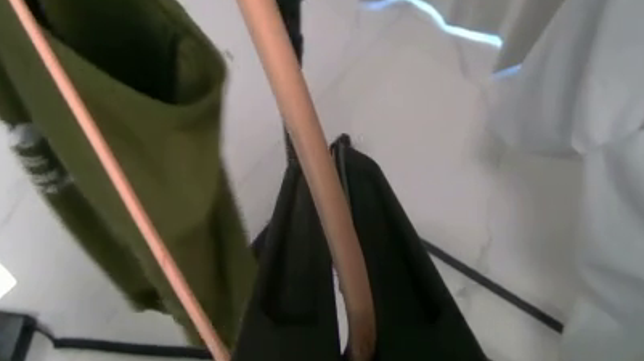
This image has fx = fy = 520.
Prompt: What's the depth of pixel (460,167) in this frame?
Response: 4.1 feet

Prompt: What depth would a depth sensor at the camera report for pixel (360,20)?
Response: 4.8 feet

Prompt: From the camera's viewpoint, is pixel (525,323) closer in than pixel (251,98)? Yes or no?
Response: yes

Prompt: Which is farther out, pixel (606,137) or pixel (389,125)?
Response: pixel (389,125)

Prompt: distance camera pixel (36,202)
Response: 3.9 feet

Prompt: What's the distance between pixel (606,137) and pixel (360,20)?
Response: 3.4 feet

Prompt: If you measured straight from pixel (460,167) to pixel (251,98) with a ruler, what would you get?
Response: 1.8 feet

Prompt: how far is it pixel (525,323) to pixel (36,202)
Response: 3.7 feet

